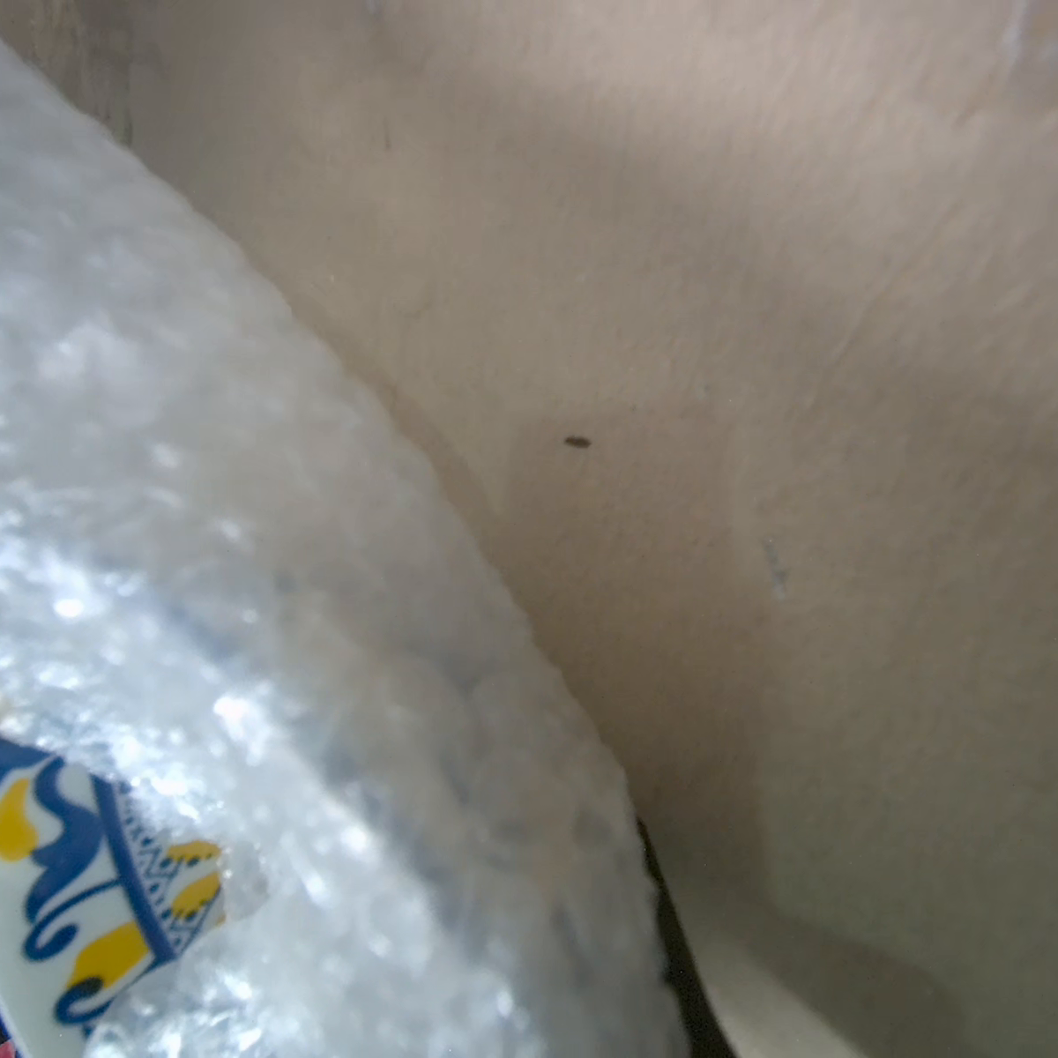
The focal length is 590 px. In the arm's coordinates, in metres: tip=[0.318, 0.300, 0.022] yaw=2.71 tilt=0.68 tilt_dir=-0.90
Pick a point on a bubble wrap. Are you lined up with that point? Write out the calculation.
Bubble wrap: at (3, 299)
Where the gripper would land, going straight down: (633, 816)
Error right in the picture ≈ -0.035 m
Error up in the picture ≈ 0.076 m
Picture right, in the arm's axes = (cos(yaw), sin(yaw)) = (cos(2.71), sin(2.71)) = (-0.908, 0.418)
Picture up, in the arm's axes = (-sin(yaw), cos(yaw)) = (-0.418, -0.908)
Move = error right × picture right + error up × picture up = -0.035 × (-0.908, 0.418) + 0.076 × (-0.418, -0.908) = (0.000, -0.084) m
Goal = tip + move = (0.318, 0.300) + (0.000, -0.084) = (0.318, 0.216) m
Length of the move = √(0.000² + (-0.084)²) = 0.084 m
Lined up (within 0.02 m)? 0.084 ≥ 0.02, so no
